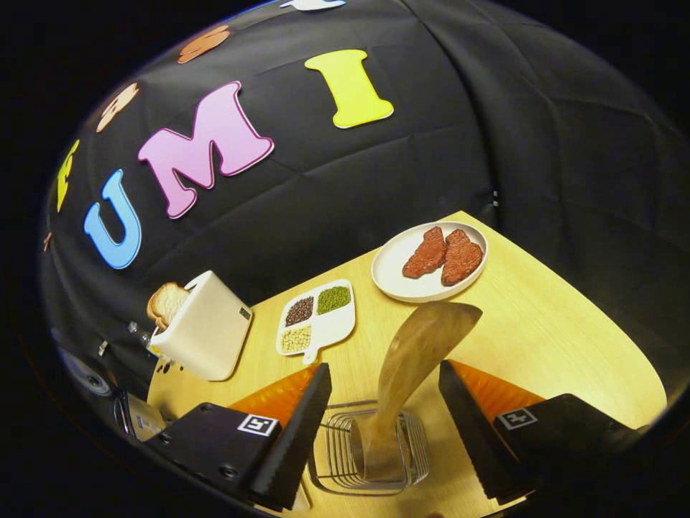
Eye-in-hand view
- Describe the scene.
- A gripper reaches over a light wooden table toward a wooden utensil standing in a wire basket. Also on the table are a white toaster with bread, a divided dish of beans or grains, and a plate with two reddish-brown pieces that look like meat. Behind it hangs a black cloth decorated with colorful letters.
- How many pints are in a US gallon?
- There are 8 pints in a US gallon.
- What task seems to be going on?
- The gripper seems to be picking up a wooden utensil from a wire basket or putting it in.
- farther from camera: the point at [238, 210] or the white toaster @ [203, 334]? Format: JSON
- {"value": "point at [238, 210]"}
